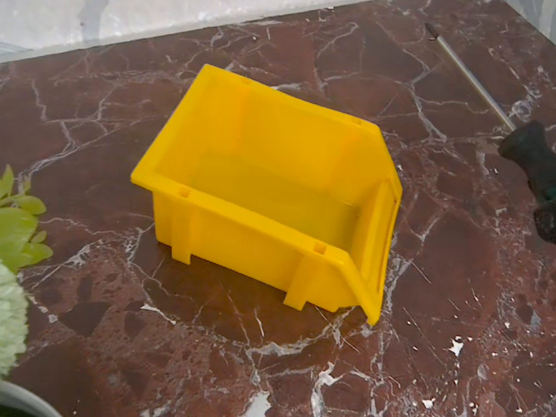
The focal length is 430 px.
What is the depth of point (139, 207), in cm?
34.9
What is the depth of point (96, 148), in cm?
37.4
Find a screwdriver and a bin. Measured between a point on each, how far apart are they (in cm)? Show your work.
Screwdriver: pixel (534, 158), depth ≈ 21.6 cm
Bin: pixel (270, 193), depth ≈ 37.1 cm
Difference across the image ≈ 12.7 cm
Depth difference = 37.1 − 21.6 = 15.5 cm
Straight-line distance = √(difference across the image² + depth difference²) = √(12.7² + 15.5²) = 20.0 cm
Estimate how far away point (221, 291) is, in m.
0.321
